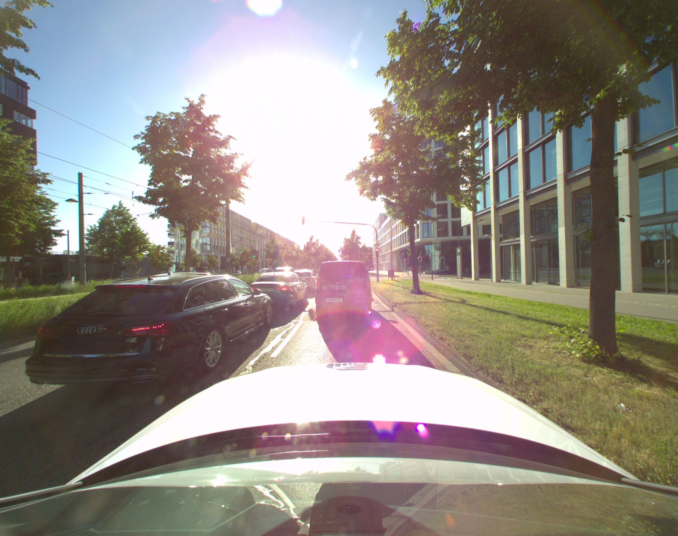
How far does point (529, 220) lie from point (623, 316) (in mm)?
15364

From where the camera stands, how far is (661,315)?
24.9 feet

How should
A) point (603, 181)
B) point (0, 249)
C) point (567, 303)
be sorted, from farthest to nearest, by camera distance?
point (0, 249) → point (567, 303) → point (603, 181)

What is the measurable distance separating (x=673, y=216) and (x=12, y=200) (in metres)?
35.1

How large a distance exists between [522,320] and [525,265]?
17291 mm

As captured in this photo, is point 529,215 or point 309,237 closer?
point 529,215

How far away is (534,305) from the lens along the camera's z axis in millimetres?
10095

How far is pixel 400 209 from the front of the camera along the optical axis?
13237 millimetres

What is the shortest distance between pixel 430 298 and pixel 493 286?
445 inches

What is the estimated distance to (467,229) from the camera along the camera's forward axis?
155 ft

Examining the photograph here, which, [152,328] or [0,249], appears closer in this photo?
[152,328]

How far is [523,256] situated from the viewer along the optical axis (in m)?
20.8

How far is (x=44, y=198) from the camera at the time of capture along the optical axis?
15.4m

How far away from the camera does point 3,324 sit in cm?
569

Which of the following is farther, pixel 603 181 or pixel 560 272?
pixel 560 272

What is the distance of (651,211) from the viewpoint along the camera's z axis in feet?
45.6

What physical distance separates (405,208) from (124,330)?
1239 centimetres

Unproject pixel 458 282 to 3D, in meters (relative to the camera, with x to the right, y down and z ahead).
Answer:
(11.58, 1.56, 25.60)

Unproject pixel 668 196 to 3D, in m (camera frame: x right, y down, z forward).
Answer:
(16.58, -3.52, 12.97)

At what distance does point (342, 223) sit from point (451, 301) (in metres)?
15.4

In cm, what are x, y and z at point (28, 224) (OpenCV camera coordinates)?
(-1825, -236, 1467)

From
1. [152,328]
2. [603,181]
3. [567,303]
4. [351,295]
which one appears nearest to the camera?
[152,328]

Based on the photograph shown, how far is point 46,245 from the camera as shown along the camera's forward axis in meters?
25.9
